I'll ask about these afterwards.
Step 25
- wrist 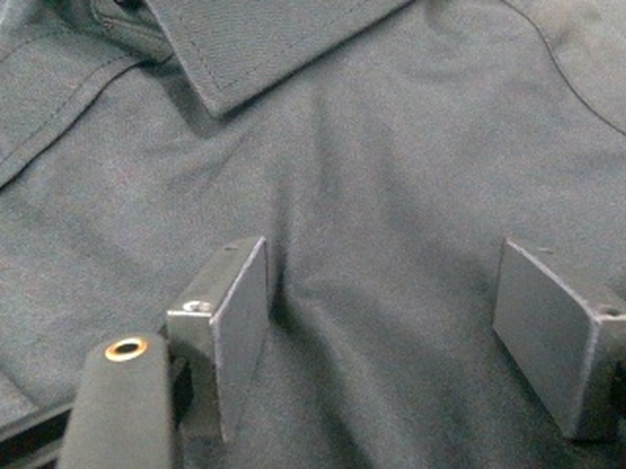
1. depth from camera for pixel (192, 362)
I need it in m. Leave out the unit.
0.069
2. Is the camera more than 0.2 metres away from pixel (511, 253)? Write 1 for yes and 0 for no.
0
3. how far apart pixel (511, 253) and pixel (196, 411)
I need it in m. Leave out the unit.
0.068
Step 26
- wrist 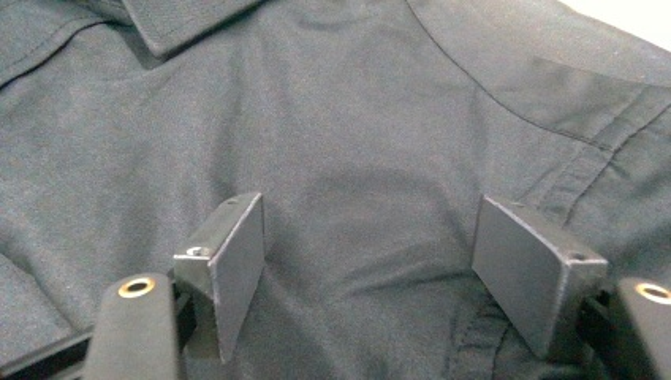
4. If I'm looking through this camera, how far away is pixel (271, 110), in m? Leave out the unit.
0.162
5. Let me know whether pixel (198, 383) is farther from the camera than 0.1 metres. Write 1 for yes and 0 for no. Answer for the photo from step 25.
0
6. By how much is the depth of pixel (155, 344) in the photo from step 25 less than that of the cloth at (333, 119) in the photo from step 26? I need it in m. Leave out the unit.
0.089
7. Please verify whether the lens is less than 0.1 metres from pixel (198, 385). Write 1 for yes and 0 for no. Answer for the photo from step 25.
1
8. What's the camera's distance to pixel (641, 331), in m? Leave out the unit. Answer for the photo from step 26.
0.051
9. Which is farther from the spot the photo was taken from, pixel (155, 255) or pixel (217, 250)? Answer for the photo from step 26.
pixel (155, 255)
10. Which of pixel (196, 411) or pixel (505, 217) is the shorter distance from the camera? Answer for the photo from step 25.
pixel (196, 411)
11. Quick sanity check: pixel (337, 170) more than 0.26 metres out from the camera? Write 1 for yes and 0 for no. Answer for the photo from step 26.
0
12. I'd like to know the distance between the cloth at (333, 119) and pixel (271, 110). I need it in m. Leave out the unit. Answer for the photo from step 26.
0.030
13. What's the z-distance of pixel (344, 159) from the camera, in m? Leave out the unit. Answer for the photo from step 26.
0.146
